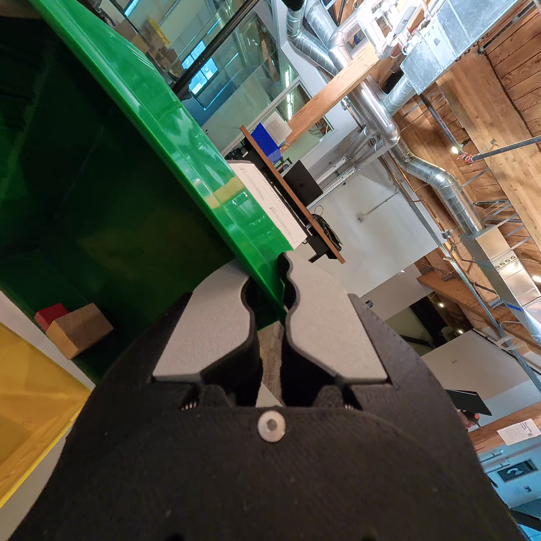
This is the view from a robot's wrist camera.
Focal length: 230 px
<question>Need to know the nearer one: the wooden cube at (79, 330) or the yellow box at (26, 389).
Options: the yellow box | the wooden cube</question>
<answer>the wooden cube</answer>
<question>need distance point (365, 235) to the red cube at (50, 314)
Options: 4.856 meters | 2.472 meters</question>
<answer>4.856 meters</answer>
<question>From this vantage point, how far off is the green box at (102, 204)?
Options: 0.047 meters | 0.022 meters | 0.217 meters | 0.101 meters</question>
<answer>0.217 meters</answer>
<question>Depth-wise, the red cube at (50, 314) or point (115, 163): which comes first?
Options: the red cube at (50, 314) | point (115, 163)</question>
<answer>point (115, 163)</answer>
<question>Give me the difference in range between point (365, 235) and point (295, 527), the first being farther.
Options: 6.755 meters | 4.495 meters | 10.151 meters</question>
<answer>4.495 meters</answer>
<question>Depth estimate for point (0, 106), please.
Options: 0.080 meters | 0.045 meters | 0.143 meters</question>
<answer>0.143 meters</answer>
